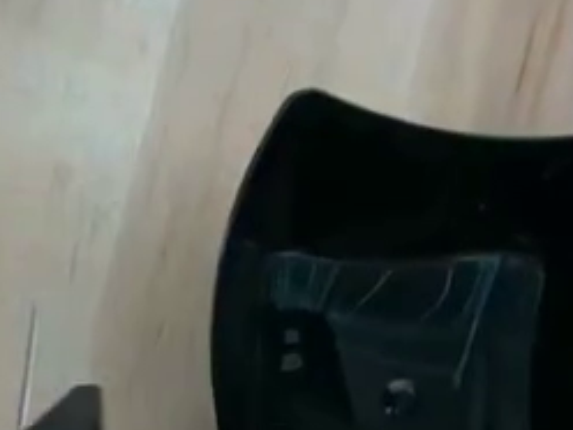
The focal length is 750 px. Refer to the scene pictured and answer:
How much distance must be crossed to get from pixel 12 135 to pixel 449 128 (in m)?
0.08

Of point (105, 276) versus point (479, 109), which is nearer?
point (105, 276)

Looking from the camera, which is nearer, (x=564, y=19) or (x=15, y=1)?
(x=15, y=1)

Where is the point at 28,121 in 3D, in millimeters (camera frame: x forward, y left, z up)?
(117, 41, 15)

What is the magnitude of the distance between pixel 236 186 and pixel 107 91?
2.7 cm

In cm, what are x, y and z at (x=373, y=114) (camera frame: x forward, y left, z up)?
(13.2, -1.3, 1.6)

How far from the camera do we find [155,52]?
124 mm

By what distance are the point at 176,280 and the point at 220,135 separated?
25 millimetres

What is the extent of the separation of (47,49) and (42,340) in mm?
47

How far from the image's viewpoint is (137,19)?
0.12 m

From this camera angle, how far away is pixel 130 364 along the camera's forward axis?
12.0 centimetres

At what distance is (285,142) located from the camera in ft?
0.42

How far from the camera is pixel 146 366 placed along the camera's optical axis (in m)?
0.12

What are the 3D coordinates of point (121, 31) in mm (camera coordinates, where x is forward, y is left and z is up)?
(122, 27, 30)

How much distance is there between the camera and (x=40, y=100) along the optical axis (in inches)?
4.62

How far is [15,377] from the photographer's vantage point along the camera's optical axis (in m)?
0.11

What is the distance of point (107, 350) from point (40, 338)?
0.037 feet

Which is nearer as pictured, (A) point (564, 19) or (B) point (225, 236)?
(B) point (225, 236)

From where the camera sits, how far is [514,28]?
146 mm

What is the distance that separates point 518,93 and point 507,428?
59 millimetres

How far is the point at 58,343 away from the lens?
11.6cm
